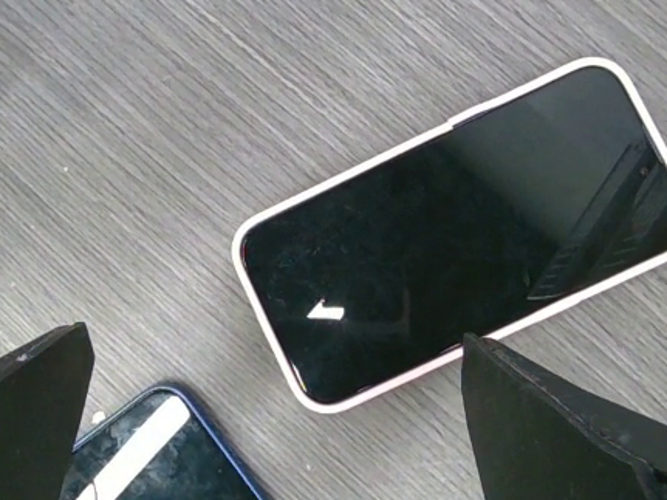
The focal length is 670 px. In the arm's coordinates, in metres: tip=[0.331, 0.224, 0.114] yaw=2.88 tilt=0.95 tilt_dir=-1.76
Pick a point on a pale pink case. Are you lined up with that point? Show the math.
Pale pink case: at (469, 229)
Going straight down, the gripper lands at: (302, 334)
Gap right in the picture ≈ 0.058 m
Gap up in the picture ≈ 0.037 m
Picture right, in the arm's axes = (cos(yaw), sin(yaw)) = (cos(2.88), sin(2.88)) = (-0.966, 0.259)
Picture up, in the arm's axes = (-sin(yaw), cos(yaw)) = (-0.259, -0.966)
Move = gap right * picture right + gap up * picture up = 0.058 * (-0.966, 0.259) + 0.037 * (-0.259, -0.966) = (-0.066, -0.021) m
Goal = tip + move = (0.331, 0.224) + (-0.066, -0.021) = (0.265, 0.203) m
Distance to move = sqrt((-0.066)^2 + (-0.021)^2) = 0.069 m
Lined up (within 0.02 m)? 0.069 >= 0.02, so no
